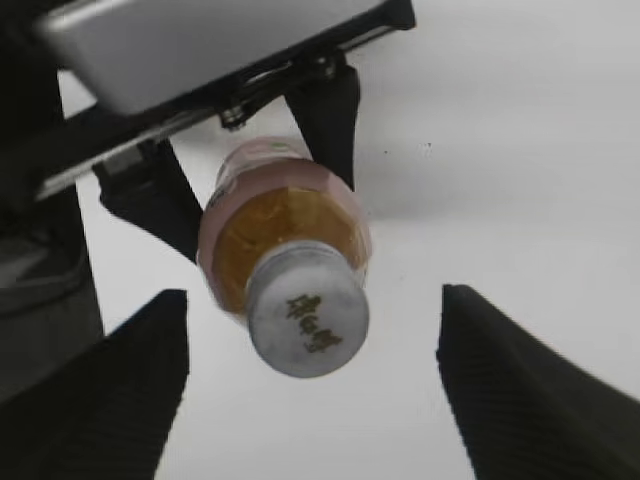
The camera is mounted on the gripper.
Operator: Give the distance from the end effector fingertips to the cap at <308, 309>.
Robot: About 0.009 m.
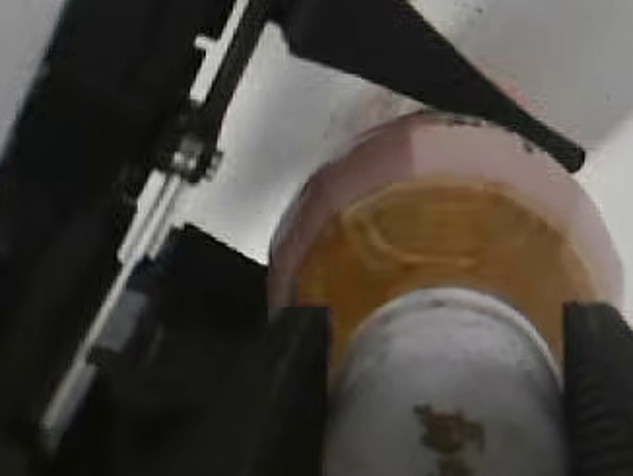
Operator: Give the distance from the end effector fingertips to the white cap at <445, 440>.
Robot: About 0.015 m.
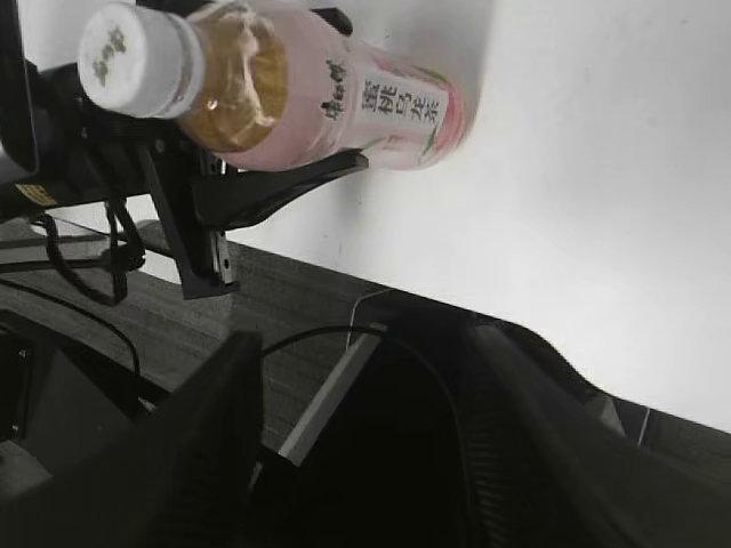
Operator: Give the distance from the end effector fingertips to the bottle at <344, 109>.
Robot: About 0.110 m.
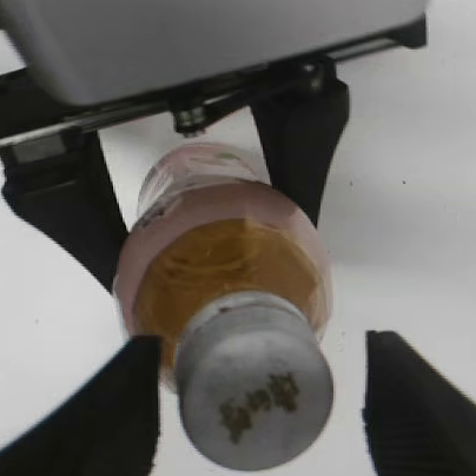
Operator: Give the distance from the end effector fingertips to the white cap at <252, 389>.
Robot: About 0.019 m.
